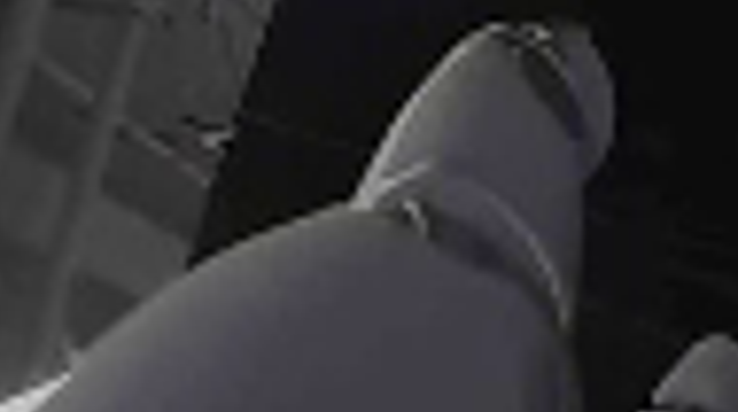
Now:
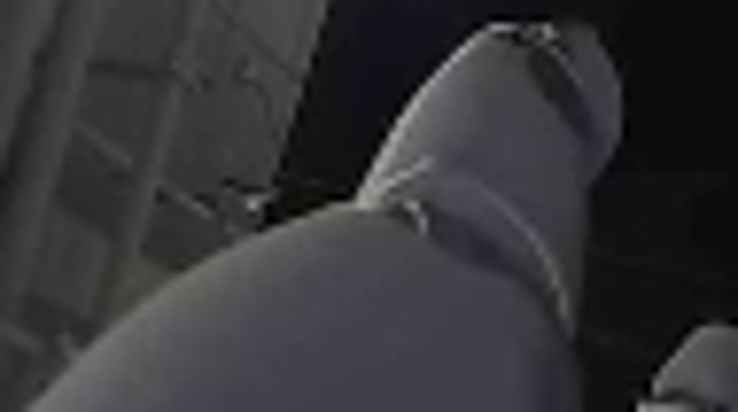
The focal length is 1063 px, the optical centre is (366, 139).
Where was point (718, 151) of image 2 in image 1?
[677, 110]
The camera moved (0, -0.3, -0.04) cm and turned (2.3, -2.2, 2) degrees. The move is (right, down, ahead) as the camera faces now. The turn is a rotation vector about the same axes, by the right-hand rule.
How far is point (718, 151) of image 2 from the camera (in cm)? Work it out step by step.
Match in image 1: (677, 110)
Lens distortion: too large to triangulate
Estimated depth ≈ 124.9 cm
